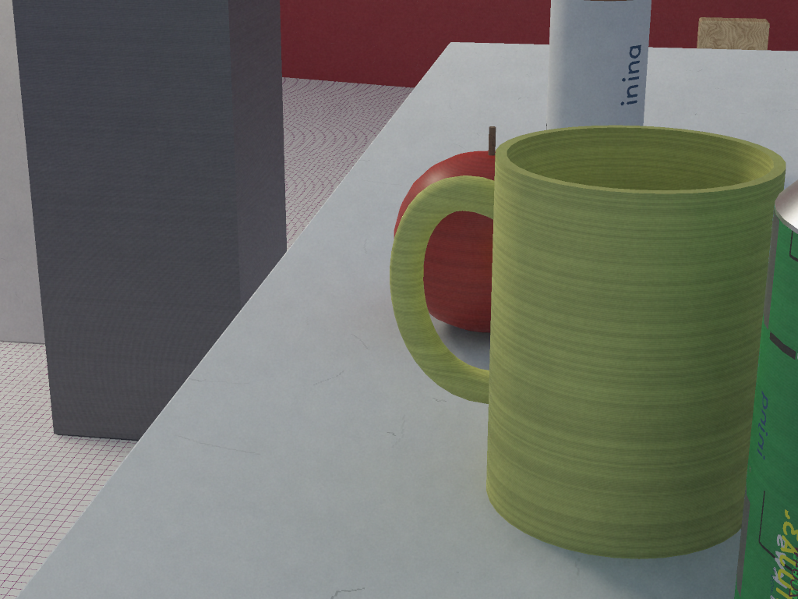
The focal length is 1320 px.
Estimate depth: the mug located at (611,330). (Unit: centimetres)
Roughly 31.9 centimetres.
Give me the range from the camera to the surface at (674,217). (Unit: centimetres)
Roughly 30.8 centimetres.
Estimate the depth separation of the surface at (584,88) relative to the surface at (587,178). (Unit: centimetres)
Roughly 33.2 centimetres.
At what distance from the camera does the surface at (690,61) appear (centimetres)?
Roughly 104.9 centimetres.
